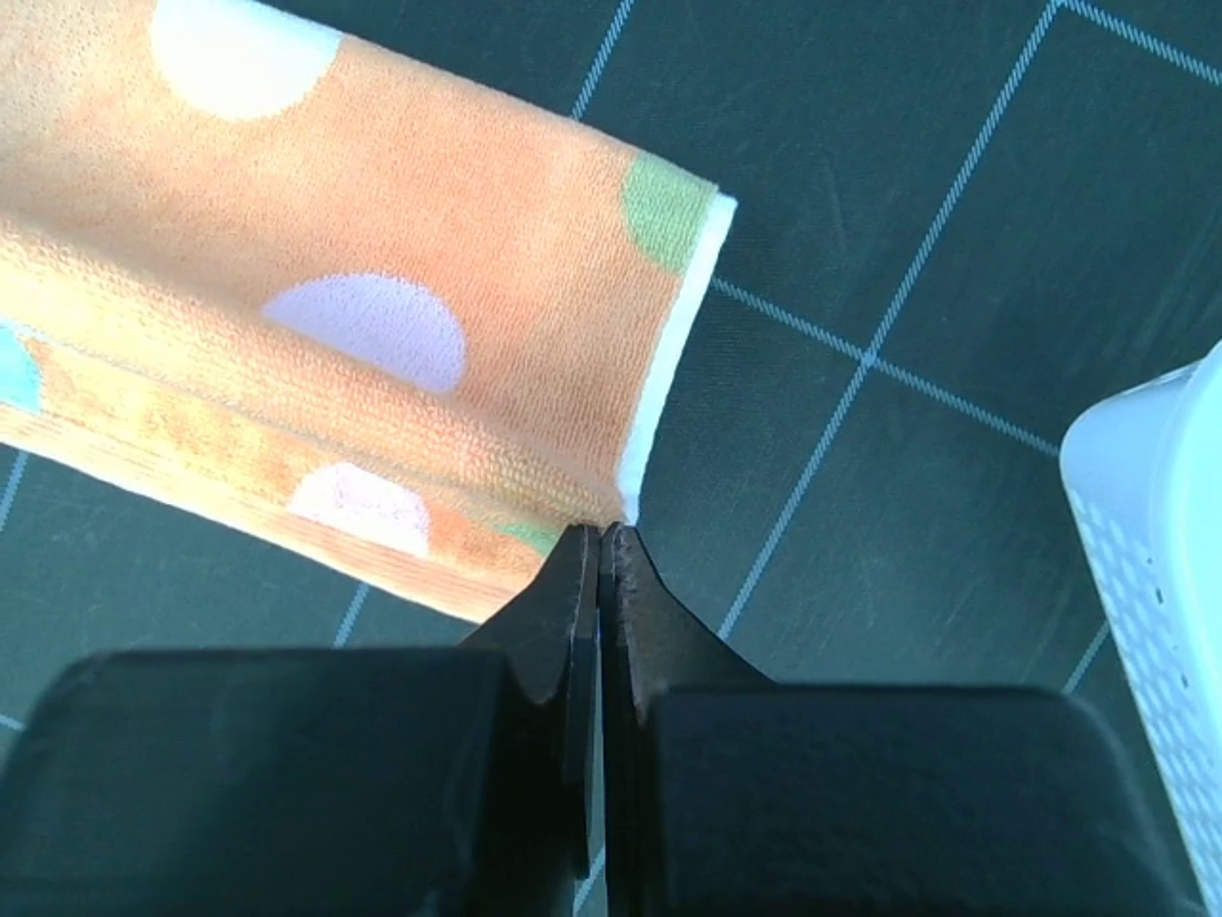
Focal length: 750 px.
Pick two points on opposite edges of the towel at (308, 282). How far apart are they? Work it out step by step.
Actual size ≈ 13.1 cm
Edges: (218, 521), (395, 56)
Size in the image = √((395 − 218)² + (521 − 56)²) = 498 px
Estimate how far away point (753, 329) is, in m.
0.214
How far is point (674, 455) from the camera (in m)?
0.219
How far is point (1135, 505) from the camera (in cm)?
16.3
